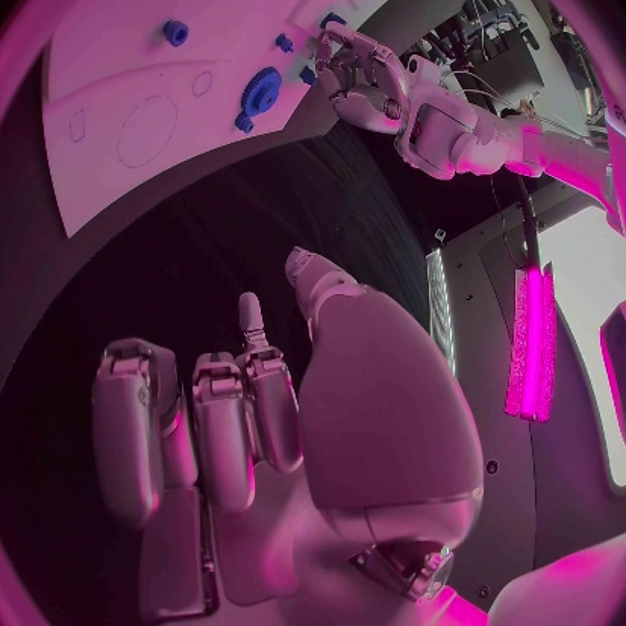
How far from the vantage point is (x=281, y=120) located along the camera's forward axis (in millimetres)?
333

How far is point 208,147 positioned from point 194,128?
0.181 ft

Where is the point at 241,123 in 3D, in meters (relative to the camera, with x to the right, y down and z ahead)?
(-0.097, -0.212, 0.230)

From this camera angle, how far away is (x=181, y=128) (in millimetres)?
158

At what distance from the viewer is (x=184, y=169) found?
0.238 meters

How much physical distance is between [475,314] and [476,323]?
104 millimetres

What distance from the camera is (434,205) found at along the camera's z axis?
249.2 cm

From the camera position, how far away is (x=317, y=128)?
1.858ft

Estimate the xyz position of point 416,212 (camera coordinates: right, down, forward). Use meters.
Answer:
(1.501, -1.196, 2.663)

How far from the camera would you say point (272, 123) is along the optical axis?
319mm

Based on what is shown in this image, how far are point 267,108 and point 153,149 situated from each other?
0.158m

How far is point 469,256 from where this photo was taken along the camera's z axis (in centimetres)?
213.0

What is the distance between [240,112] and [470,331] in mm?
2123

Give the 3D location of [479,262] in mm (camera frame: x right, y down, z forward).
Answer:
(1955, -510, 1918)

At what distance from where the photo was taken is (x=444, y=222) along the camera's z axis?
2.564 m

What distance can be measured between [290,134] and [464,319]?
81.36 inches

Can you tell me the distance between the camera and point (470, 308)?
5.670 ft
